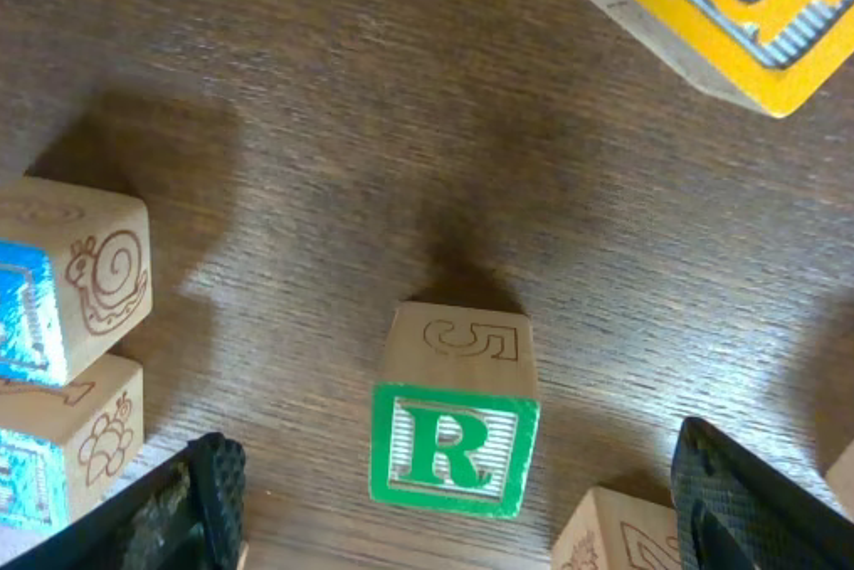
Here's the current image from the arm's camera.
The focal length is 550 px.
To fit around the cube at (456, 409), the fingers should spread 0.029 m.
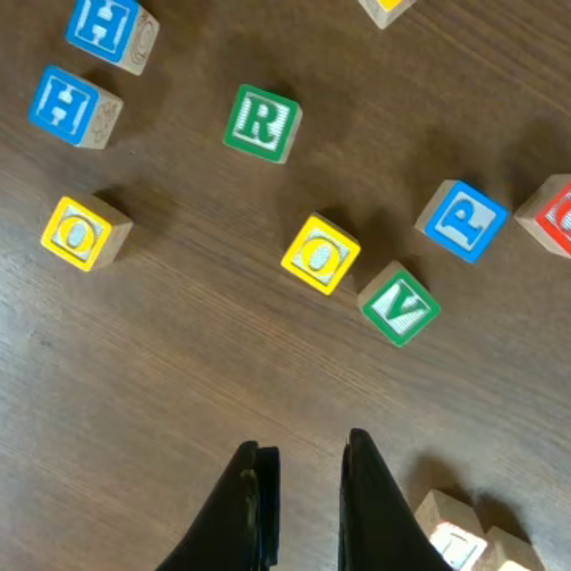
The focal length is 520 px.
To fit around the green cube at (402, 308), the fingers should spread 0.035 m.
